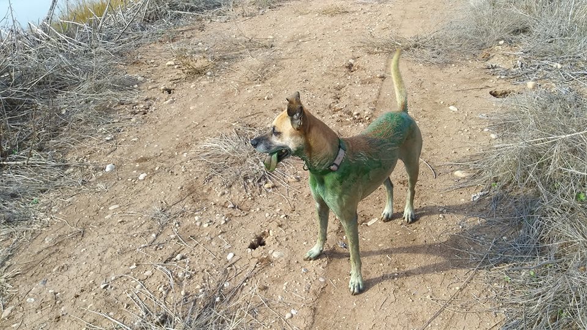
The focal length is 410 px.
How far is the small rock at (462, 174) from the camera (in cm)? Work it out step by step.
Edges: (453, 173), (469, 175)
True size ≈ 18.0 cm
Size in pixels = √((469 − 453)² + (175 − 173)²) = 16 px
Distance from the camera = focal length × true size ÷ size in pixels = 410 × 18.0 ÷ 16 = 461.2 cm
